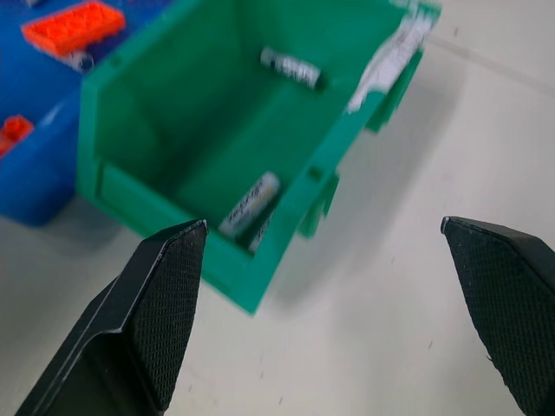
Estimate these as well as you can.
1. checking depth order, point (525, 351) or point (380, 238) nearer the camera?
point (525, 351)
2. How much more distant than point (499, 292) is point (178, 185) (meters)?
0.160 m
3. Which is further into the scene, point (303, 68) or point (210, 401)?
point (303, 68)
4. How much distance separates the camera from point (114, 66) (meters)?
0.178 m
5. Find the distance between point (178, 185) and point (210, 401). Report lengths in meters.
0.134 m
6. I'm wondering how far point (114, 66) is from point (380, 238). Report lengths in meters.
0.185 m
